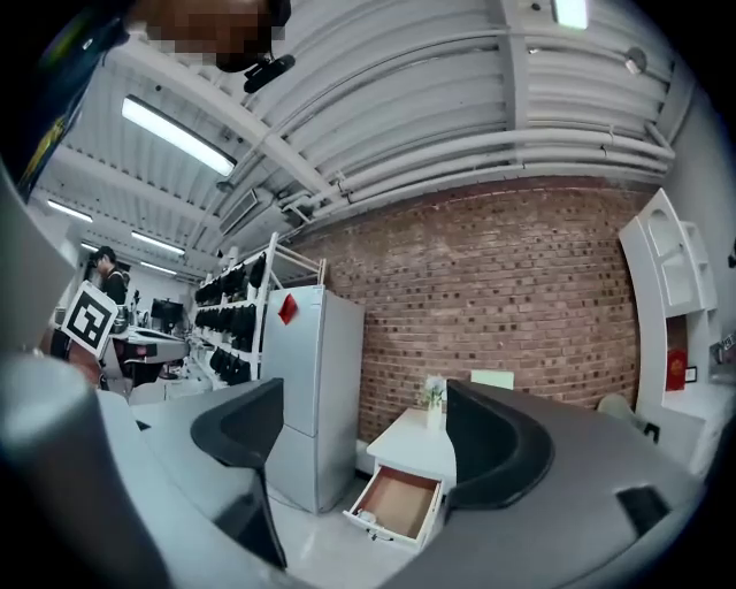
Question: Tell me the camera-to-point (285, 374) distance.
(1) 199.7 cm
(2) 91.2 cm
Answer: (2) 91.2 cm

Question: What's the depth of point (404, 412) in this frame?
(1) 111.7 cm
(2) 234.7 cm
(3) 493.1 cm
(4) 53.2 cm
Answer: (1) 111.7 cm

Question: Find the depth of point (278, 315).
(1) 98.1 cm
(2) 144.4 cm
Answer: (1) 98.1 cm

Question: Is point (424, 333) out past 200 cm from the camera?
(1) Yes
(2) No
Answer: (2) No

